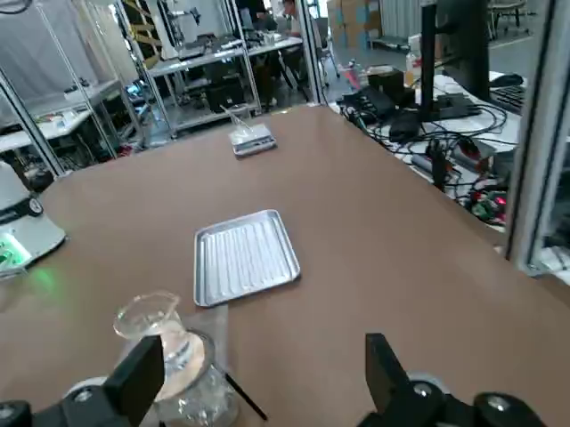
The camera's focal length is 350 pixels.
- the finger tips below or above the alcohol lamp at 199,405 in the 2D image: Above.
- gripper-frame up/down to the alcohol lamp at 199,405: 19.4 cm down.
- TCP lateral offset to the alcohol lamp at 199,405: 9.3 cm left.
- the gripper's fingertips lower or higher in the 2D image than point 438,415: Higher.
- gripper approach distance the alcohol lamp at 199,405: 22.2 cm.
